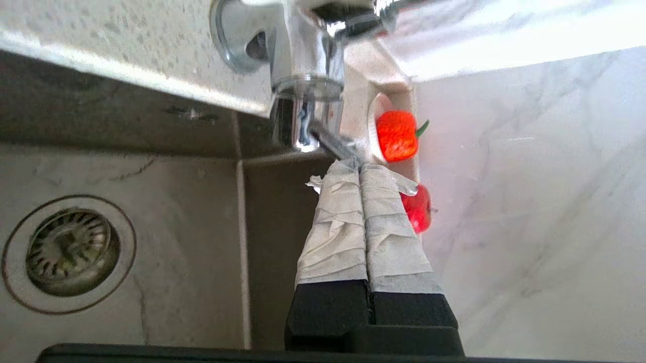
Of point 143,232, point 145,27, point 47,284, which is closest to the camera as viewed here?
point 145,27

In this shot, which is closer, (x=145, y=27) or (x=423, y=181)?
(x=145, y=27)

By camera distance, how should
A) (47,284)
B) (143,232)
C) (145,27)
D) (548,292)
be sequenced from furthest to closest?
(548,292)
(143,232)
(47,284)
(145,27)

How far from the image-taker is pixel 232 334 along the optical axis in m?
0.480

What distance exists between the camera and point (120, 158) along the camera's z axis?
1.222 feet

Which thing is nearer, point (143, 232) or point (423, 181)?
point (143, 232)

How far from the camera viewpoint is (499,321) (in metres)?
0.517

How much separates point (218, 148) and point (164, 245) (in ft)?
0.456

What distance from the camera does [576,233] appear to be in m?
0.468

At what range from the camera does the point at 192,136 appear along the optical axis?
0.327 meters

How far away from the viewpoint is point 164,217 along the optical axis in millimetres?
415

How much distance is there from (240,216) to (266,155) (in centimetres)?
10.4

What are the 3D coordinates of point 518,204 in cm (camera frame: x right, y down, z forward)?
(29.8, 2.7, 49.8)

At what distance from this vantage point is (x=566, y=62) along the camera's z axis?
446mm

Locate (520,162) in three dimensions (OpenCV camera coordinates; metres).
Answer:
(0.300, -0.038, 0.495)

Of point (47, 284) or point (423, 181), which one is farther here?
point (423, 181)

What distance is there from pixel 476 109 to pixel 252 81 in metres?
0.409

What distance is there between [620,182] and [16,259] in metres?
0.683

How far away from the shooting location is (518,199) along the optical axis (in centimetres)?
49.8

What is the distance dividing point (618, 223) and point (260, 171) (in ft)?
1.668

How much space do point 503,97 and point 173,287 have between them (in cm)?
53.9

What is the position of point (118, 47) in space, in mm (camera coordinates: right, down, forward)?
(-95, -65, 152)

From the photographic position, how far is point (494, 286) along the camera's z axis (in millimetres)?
517
